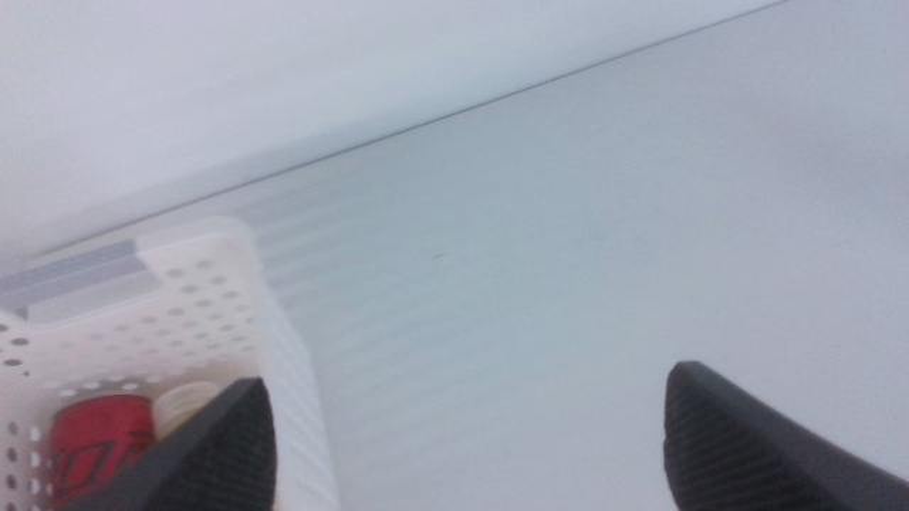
* **fingertips to the dustbin near (213,270):** 23.4 centimeters.
* **fingertips to the can near (98,435):** 33.3 centimeters.
